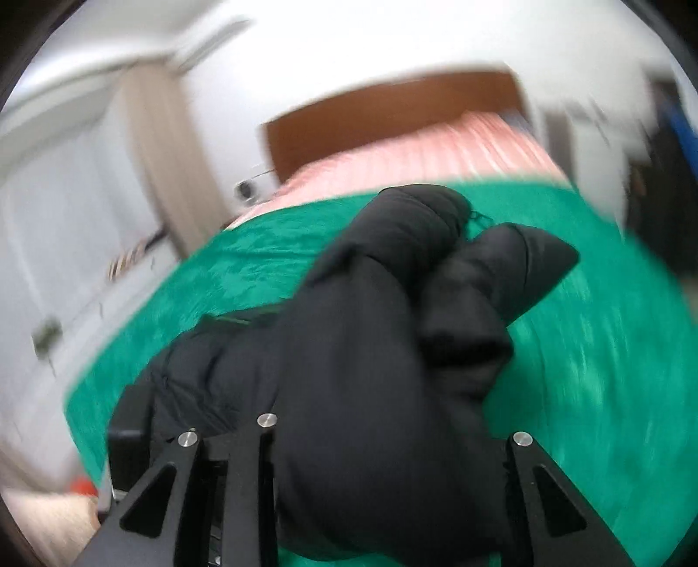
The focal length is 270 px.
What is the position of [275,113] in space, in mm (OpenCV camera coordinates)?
(-595, -1432, 1592)

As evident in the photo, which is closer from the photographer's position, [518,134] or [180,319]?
[180,319]

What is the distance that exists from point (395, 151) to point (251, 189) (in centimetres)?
133.9

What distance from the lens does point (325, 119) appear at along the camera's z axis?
1510 mm

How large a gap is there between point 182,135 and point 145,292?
1457 millimetres

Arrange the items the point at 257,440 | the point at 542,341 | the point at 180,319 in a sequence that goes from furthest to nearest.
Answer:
1. the point at 180,319
2. the point at 542,341
3. the point at 257,440

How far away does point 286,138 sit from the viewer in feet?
5.454

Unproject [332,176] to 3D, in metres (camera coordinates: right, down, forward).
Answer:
(-0.126, -0.758, 1.485)

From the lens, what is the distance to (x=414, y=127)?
1415 millimetres

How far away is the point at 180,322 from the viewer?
58.4 centimetres

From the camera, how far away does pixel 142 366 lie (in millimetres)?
505

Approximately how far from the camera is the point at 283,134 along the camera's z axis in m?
1.643

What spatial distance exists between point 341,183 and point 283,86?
3.359ft

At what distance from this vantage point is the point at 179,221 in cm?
180.2

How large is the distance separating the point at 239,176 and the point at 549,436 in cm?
256.4

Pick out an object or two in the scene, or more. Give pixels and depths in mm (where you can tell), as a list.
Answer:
- black jacket (370, 370)
- green bedspread (589, 349)
- pink sheet (415, 153): 1329 mm
- pale curtain (148, 144)

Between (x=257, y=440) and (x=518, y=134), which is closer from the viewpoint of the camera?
(x=257, y=440)

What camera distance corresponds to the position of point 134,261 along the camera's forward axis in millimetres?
1502
